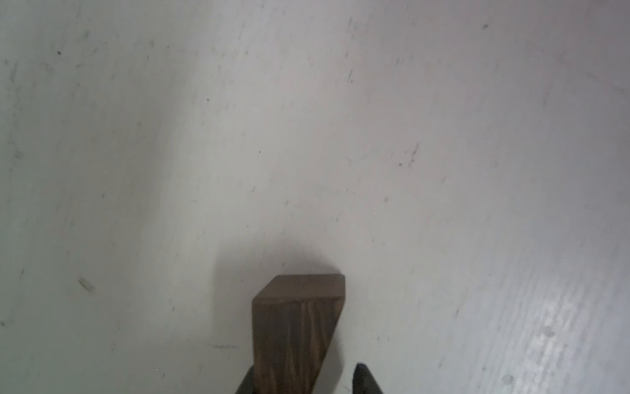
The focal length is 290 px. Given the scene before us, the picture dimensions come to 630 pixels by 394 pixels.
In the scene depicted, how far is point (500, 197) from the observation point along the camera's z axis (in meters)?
0.10

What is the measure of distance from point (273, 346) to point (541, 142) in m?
0.10

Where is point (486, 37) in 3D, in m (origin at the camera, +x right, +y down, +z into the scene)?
(0.057, -0.050, 0.101)

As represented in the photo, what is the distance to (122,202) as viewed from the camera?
0.12m

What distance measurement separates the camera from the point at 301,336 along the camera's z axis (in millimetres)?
73

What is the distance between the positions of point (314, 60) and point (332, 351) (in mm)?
99

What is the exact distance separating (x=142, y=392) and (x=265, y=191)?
0.298 feet

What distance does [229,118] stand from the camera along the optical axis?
111 mm

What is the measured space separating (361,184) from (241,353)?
0.07 metres

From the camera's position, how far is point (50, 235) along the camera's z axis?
0.388 ft

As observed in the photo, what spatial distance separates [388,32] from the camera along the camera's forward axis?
10.5 cm

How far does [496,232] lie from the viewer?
0.10 meters

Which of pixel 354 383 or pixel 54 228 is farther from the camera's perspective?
pixel 54 228

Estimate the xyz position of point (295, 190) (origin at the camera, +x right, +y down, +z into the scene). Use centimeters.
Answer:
(-0.7, -0.2, 10.6)

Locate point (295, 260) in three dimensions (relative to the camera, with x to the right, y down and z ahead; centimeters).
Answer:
(-0.7, 2.2, 10.5)

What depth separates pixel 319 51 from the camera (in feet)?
0.35

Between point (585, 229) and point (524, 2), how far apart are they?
72 mm

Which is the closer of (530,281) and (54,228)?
(530,281)

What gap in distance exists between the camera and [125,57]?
11.8 cm

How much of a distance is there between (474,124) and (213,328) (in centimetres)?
11.7
